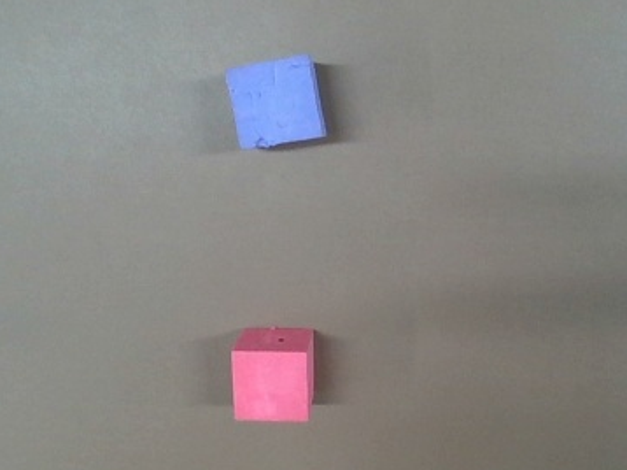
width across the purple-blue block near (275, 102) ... 2.4in
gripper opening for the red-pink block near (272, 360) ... 2.5in
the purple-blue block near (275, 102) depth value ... 19.3in
